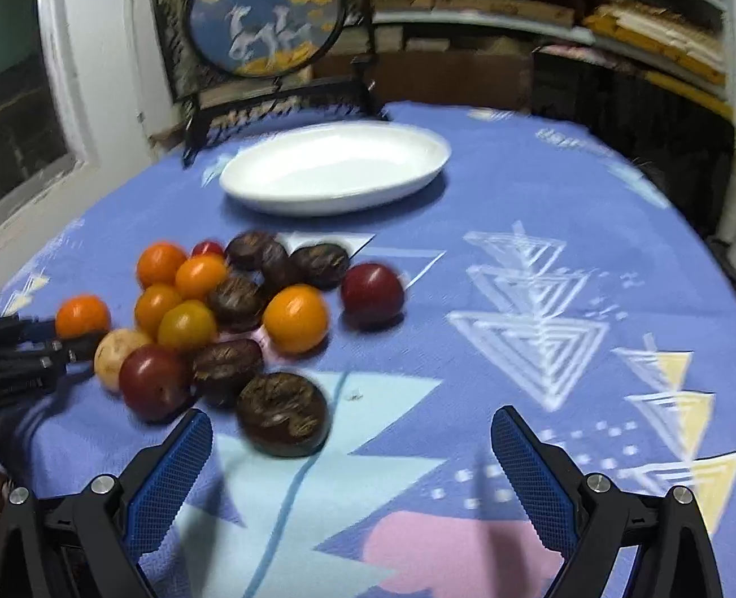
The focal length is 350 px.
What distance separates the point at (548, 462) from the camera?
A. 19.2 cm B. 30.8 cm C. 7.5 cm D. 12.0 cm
C.
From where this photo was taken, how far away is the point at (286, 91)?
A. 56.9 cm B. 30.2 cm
A.
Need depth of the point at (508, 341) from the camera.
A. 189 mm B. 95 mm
A.
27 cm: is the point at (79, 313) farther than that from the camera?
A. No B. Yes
A.
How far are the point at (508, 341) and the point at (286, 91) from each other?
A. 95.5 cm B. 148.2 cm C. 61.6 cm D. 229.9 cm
C.
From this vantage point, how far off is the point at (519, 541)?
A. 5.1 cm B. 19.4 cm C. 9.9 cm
C.
